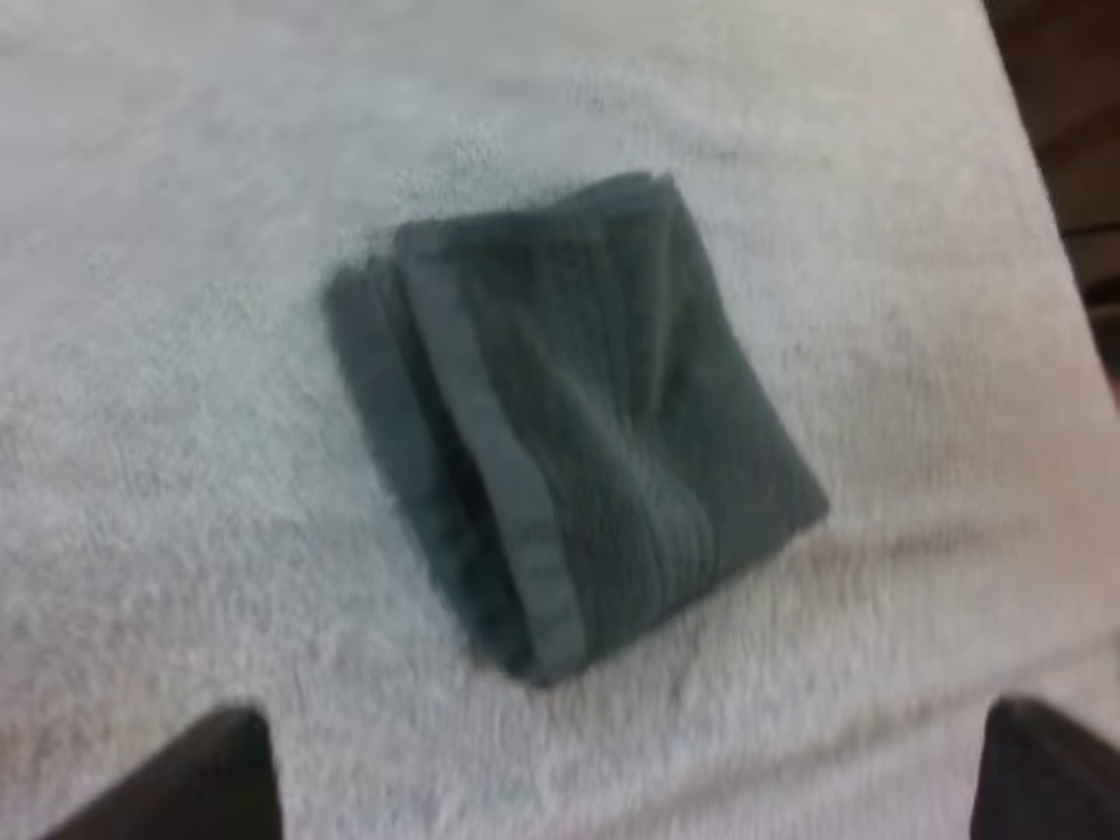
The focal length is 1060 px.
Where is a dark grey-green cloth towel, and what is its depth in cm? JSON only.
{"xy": [585, 450], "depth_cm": 29.2}
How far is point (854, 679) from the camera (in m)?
0.355
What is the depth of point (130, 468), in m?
0.246
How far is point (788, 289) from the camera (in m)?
0.391
